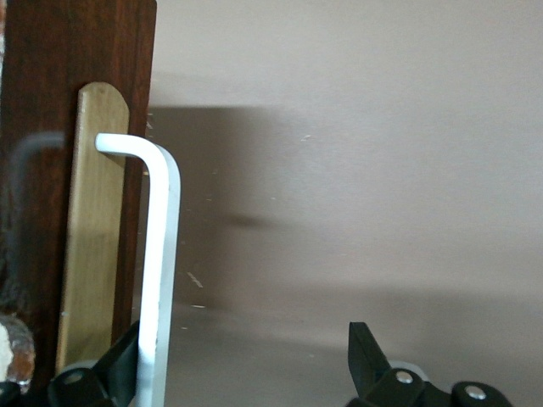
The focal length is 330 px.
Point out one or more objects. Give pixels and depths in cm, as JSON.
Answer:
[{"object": "handle", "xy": [159, 271], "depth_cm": 12.5}]

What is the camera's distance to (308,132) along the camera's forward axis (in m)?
0.263

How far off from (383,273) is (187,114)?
20.8 cm

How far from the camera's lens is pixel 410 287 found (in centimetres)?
24.7

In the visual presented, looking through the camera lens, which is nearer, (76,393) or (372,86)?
(76,393)

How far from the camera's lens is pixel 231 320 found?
273 millimetres

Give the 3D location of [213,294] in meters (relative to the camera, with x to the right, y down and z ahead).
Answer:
(-0.051, 0.073, 0.276)

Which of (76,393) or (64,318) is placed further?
(64,318)

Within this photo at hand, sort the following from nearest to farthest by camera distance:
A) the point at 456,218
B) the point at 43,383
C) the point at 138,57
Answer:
the point at 43,383 → the point at 138,57 → the point at 456,218

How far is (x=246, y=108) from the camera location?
0.895 feet

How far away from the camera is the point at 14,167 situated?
0.353ft

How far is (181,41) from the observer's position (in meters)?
0.285

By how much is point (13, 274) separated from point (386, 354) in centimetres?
24.0

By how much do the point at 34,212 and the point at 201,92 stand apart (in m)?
0.195

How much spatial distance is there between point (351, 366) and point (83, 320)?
11.5 cm

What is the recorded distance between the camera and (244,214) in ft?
0.892

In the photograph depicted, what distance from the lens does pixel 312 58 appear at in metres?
0.263

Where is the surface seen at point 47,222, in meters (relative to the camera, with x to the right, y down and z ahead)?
(-0.083, 0.006, 0.119)
